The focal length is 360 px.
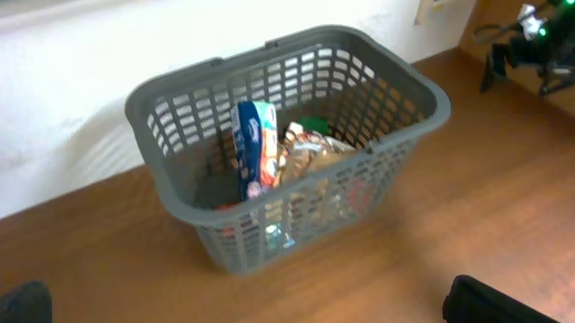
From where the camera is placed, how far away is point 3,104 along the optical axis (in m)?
0.563

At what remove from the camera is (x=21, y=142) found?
2.024 ft

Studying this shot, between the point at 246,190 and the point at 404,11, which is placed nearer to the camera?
the point at 246,190

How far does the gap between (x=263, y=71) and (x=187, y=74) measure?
5.52 inches

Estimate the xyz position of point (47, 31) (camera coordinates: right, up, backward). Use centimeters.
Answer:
(-37.2, 20.1, -53.4)

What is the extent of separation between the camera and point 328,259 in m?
0.670

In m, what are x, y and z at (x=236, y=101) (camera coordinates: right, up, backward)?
(-0.096, 0.112, -0.668)

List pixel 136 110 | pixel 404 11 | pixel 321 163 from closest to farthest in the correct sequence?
1. pixel 136 110
2. pixel 321 163
3. pixel 404 11

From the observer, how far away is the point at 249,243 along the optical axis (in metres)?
0.526

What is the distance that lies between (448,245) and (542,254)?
0.559ft

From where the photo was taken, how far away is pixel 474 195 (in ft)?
2.554

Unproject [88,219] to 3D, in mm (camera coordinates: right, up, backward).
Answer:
(-409, -119, -705)

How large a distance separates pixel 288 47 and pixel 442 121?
0.967 feet

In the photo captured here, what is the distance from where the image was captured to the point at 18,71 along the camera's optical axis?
545 mm

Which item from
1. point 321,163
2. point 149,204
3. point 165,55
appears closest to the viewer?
point 321,163

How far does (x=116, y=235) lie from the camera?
2.247ft

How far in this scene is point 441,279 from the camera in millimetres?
651

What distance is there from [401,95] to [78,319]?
66.3 cm

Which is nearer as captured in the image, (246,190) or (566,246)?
(246,190)

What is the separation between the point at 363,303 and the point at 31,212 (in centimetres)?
68.7

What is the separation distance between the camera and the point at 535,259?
68.4cm

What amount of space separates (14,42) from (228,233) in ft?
1.438

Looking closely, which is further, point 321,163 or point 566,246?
point 566,246
